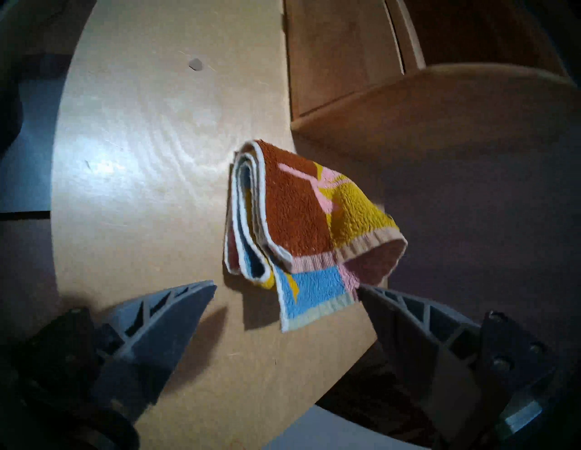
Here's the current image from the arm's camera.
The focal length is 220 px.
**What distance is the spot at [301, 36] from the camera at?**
0.26 metres.

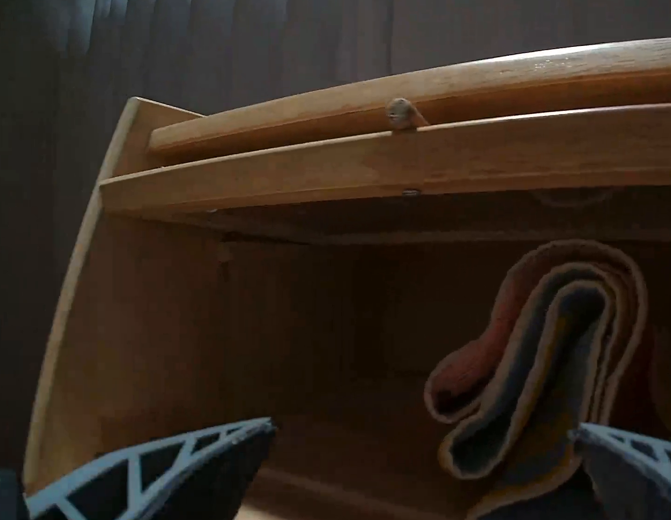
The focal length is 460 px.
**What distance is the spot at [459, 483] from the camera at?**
0.23 metres.

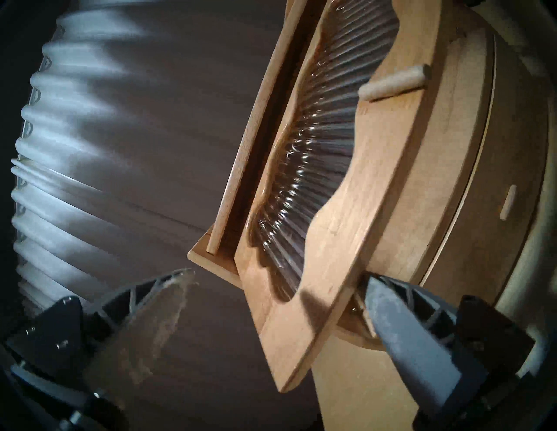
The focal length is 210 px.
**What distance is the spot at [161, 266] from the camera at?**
1.18 metres.

